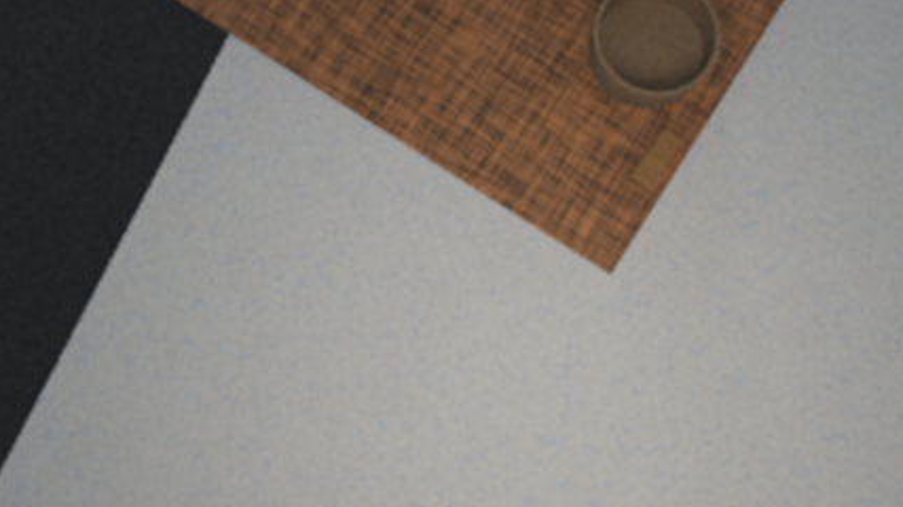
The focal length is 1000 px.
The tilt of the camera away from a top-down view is 7 degrees.
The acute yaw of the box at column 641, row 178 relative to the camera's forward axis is 38 degrees.
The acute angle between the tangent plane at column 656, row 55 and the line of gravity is 90 degrees.
